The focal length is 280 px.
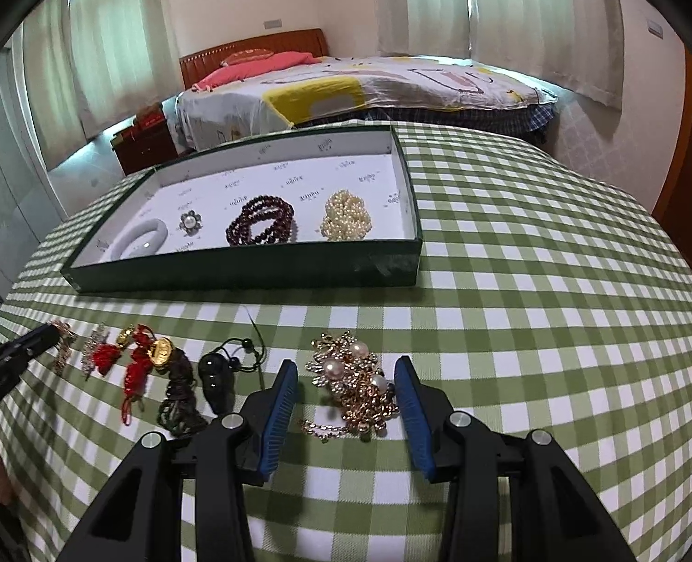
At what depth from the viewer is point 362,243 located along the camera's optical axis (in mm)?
136

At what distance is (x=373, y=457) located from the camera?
99 mm

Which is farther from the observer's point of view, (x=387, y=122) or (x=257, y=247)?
(x=387, y=122)

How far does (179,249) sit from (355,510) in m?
0.226

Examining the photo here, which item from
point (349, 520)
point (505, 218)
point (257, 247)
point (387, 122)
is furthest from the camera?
point (387, 122)

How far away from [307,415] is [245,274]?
0.089 metres

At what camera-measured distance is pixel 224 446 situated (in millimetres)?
62

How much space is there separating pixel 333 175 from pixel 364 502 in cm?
26.2

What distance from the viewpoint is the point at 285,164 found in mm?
299

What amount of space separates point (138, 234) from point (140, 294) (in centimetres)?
10.1

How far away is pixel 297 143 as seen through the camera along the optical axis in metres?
0.294

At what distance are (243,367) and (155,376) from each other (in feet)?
0.198

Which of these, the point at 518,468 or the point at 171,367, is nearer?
the point at 518,468

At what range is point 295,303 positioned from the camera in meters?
0.160

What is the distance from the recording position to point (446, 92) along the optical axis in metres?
0.636

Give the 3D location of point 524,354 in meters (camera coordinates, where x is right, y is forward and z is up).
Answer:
(0.093, 0.122, -0.037)

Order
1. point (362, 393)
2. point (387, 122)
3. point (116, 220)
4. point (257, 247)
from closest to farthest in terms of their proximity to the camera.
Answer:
point (362, 393) → point (257, 247) → point (116, 220) → point (387, 122)

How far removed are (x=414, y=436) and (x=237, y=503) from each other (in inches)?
2.27

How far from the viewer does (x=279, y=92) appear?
0.445 m

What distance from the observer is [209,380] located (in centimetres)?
11.6

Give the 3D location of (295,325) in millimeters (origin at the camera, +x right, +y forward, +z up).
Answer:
(-27, 149, -24)

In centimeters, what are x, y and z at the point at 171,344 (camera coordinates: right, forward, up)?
(-10.4, 14.2, -3.7)

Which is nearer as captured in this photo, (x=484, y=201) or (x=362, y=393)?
(x=362, y=393)
